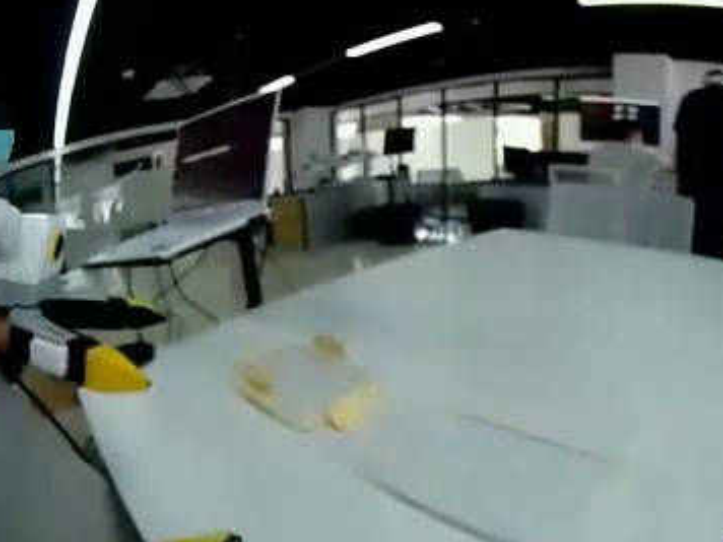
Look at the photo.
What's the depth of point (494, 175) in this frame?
563.6 centimetres
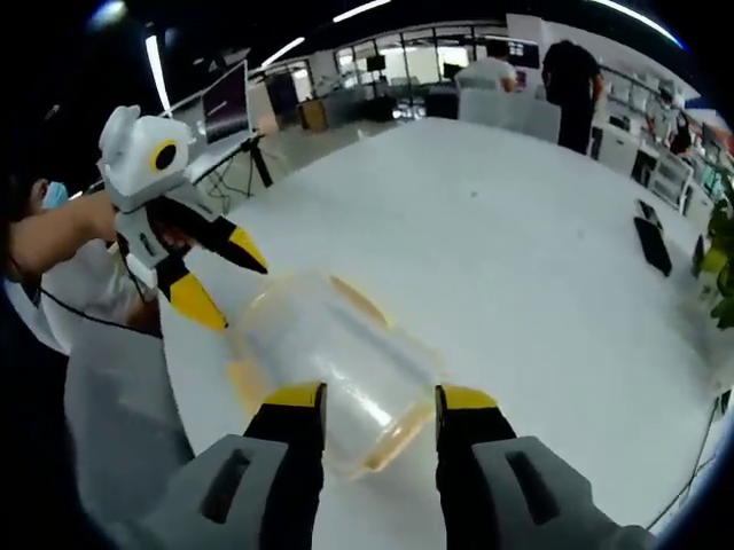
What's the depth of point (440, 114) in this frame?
376.0 centimetres
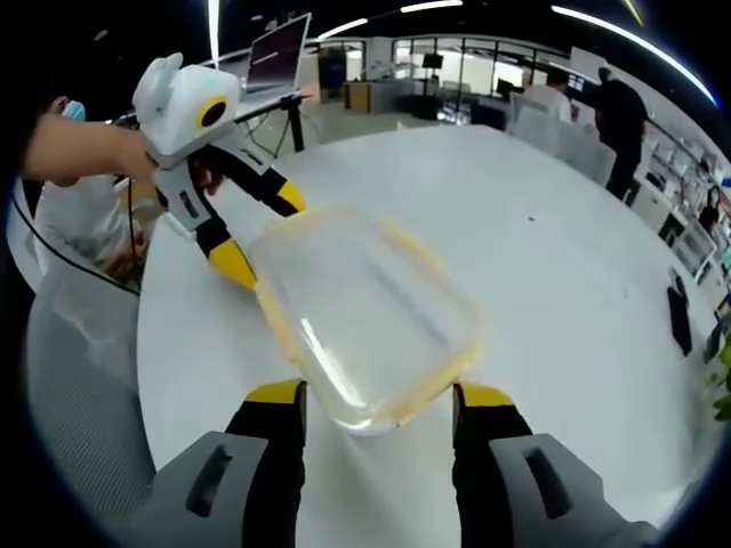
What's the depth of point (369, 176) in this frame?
40.4 centimetres
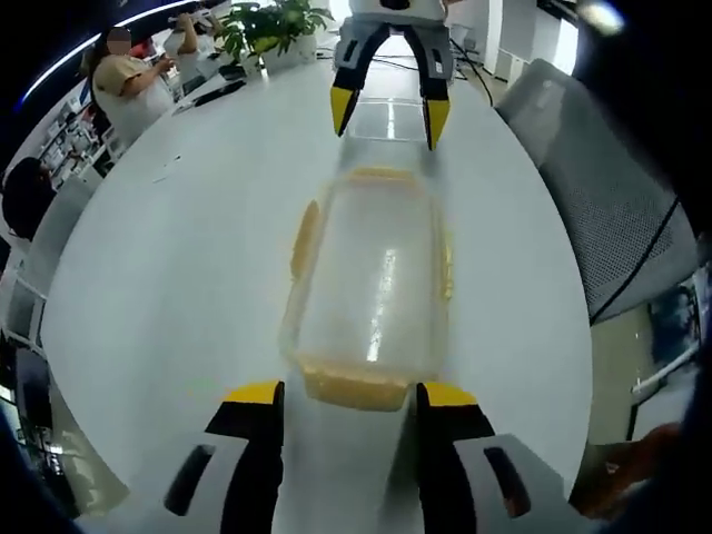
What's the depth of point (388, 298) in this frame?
16.2 centimetres
